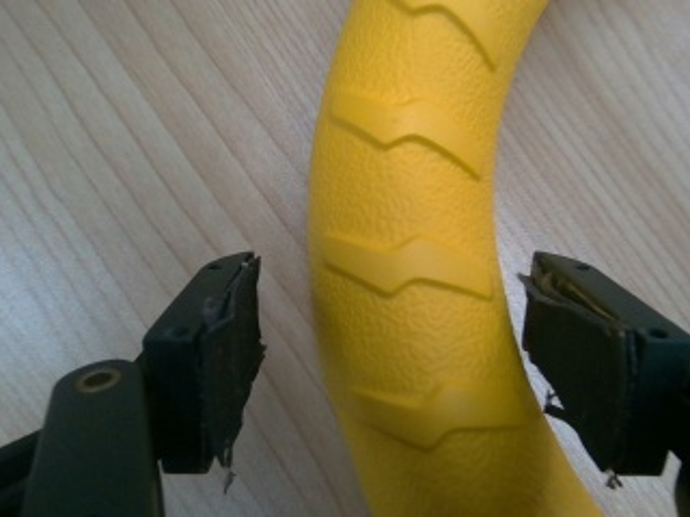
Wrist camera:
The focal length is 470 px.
At what distance from the camera does the point at 184,48 appear? A rough figure will do.

0.13 m

Find the depth of the point at 440,72. A rough figure will do.

0.09 m

How much farther from the camera is the point at 406,257 than the point at 14,468? A rough figure will do.

0.02 m

